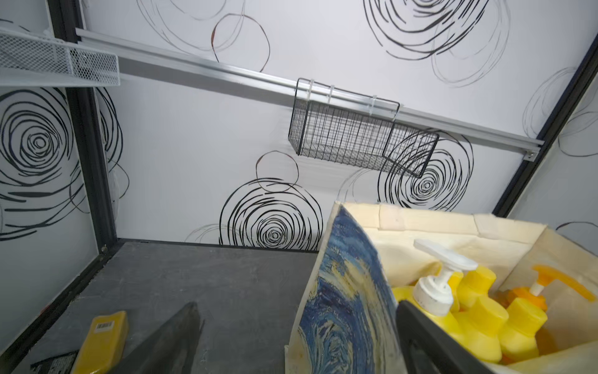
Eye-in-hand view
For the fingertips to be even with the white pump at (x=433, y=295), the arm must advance 3 in.
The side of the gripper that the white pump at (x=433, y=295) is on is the right.
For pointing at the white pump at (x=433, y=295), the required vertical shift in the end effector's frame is down.
